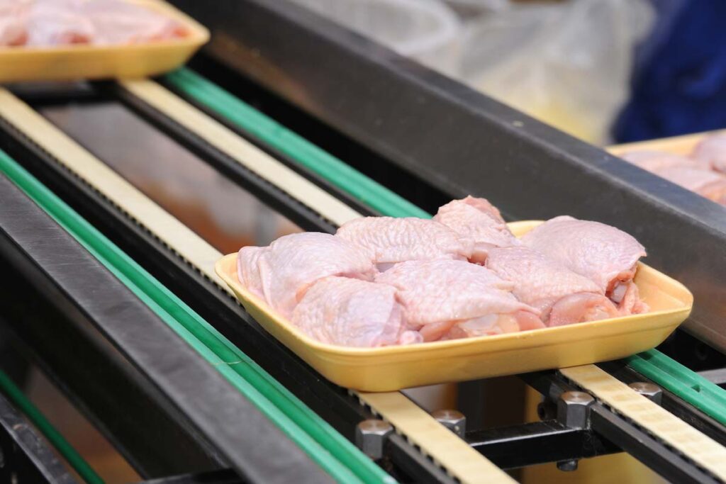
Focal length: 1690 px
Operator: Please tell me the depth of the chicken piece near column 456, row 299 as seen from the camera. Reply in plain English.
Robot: Roughly 111.3 cm.
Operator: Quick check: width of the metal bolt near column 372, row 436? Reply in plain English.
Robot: 2.4 cm
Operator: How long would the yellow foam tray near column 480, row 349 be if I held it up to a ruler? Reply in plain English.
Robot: My estimate is 27.1 cm.
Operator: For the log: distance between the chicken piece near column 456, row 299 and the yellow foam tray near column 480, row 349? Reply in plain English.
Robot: 3.8 cm
